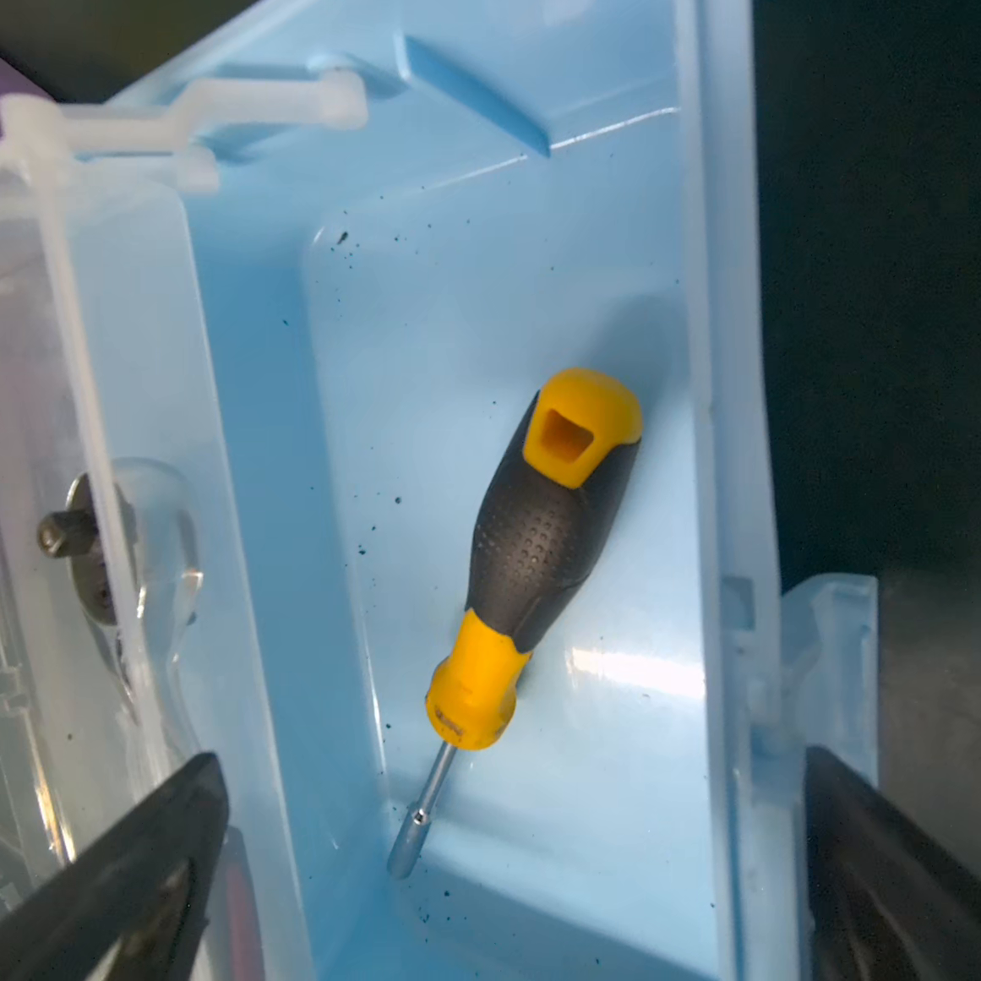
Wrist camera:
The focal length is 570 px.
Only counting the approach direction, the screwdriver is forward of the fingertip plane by 7 cm.
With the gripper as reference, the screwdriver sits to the right.
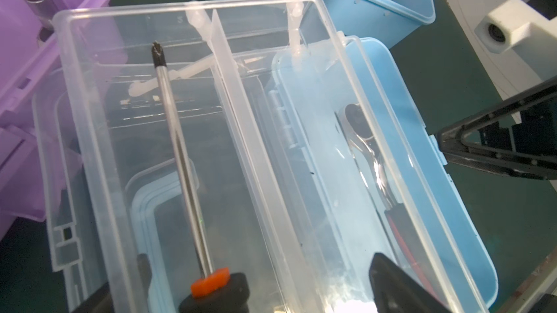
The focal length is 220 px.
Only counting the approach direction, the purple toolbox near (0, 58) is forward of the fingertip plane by 14 cm.
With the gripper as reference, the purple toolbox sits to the left.
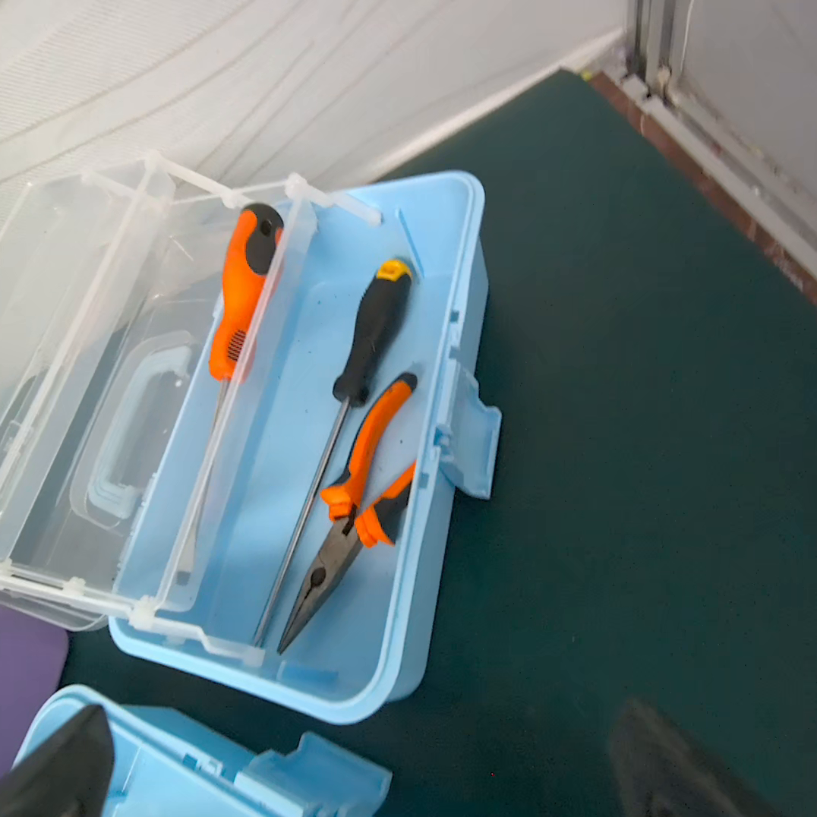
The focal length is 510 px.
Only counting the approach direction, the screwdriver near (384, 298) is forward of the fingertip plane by 27 cm.
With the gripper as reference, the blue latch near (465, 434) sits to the right.
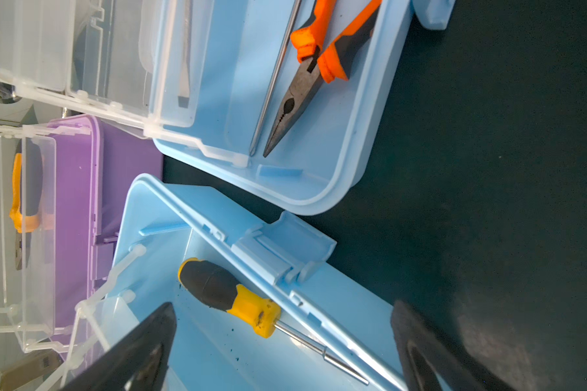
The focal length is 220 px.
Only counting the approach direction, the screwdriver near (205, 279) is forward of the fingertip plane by 8 cm.
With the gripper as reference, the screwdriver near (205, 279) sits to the left.
